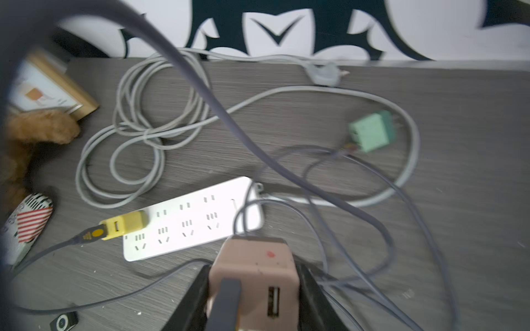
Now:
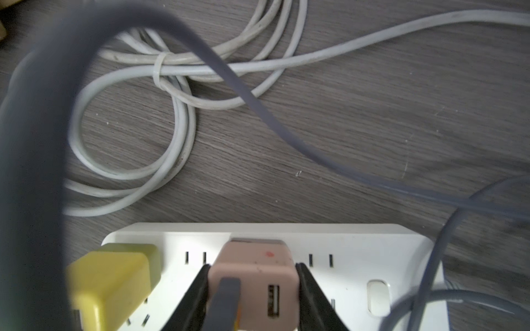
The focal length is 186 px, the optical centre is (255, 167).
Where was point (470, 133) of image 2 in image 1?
[282, 140]
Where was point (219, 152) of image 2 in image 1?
[175, 168]
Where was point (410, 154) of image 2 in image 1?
[258, 154]
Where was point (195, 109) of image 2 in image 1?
[163, 150]
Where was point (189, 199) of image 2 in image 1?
[163, 192]
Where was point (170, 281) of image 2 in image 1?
[152, 224]
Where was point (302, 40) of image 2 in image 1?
[209, 111]
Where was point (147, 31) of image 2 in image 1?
[141, 120]
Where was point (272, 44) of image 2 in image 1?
[196, 115]
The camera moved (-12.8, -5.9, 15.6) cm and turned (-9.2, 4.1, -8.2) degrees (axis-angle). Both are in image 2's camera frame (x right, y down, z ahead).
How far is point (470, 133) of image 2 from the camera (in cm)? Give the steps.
Same point in image 1: (282, 140)
Lens distortion: small
Without the rotation = (282, 140) rotated by (9.2, -4.1, 8.2) degrees = (275, 112)
Shift in x = 275 - 470 = -195 px
Pixels from centre = 275 - 255 = 20 px
Depth = (focal length * move right - pixels from centre * move ahead) / shift = (186 * (-12.8) - 20 * 15.6) / (-195) = (-2380.8 - 312) / (-195) = -2692.8 / (-195) = 13.8 cm
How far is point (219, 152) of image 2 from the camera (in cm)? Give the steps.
Same point in image 1: (175, 168)
Lens distortion: small
Without the rotation = (175, 168) rotated by (9.2, -4.1, 8.2) degrees = (160, 124)
Shift in x = 160 - 219 = -59 px
Pixels from centre = 160 - 255 = -95 px
Depth = (focal length * move right - pixels from centre * move ahead) / shift = (186 * (-12.8) - (-95) * 15.6) / (-59) = (-2380.8 - (-1482)) / (-59) = -898.8 / (-59) = 15.2 cm
